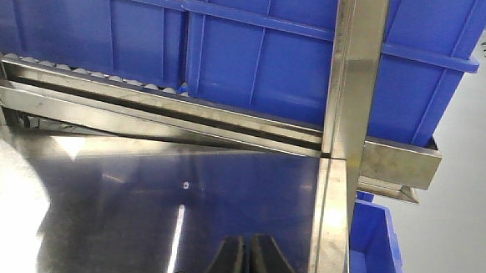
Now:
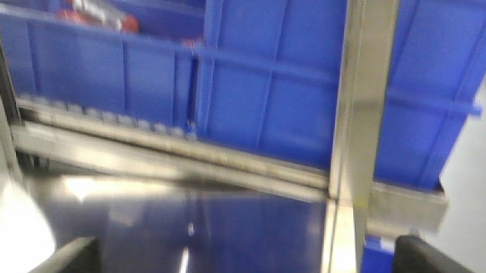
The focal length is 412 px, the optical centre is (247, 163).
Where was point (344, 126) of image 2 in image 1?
[337, 80]
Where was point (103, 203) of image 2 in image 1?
[95, 160]
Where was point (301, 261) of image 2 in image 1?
[293, 214]
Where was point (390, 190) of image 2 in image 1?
[383, 145]
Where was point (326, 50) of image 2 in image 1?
[319, 2]
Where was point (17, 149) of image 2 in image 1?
[4, 106]
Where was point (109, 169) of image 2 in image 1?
[100, 129]
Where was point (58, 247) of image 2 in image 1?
[52, 204]
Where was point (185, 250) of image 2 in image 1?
[179, 205]
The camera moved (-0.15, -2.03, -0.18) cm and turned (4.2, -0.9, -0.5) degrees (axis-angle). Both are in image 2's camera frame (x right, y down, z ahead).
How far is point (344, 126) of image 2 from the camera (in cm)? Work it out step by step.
Match in image 1: (337, 80)
Lens distortion: small
With the camera's turn undone = (337, 80) rotated by (-4.2, 0.9, 0.5) degrees = (343, 112)
Parallax in y = 112 - 126 = -14 px
Pixels from centre = 112 - 163 = -51 px
Depth = (focal length * move down - pixels from centre * move ahead) / parallax = (412 * (-2.03) - (-51) * (-0.18)) / (-14) = (-836.36 - 9.18) / (-14) = -845.54 / (-14) = 60.4 cm
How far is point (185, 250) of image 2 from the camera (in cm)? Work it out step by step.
Match in image 1: (179, 205)
Lens distortion: small
With the camera's turn undone = (179, 205) rotated by (-4.2, 0.9, 0.5) degrees = (184, 235)
Parallax in y = 235 - 250 = -15 px
Pixels from centre = 235 - 163 = 72 px
Depth = (focal length * move down - pixels from centre * move ahead) / parallax = (412 * (-2.03) - 72 * (-0.18)) / (-15) = (-836.36 - (-12.96)) / (-15) = -823.4 / (-15) = 54.9 cm
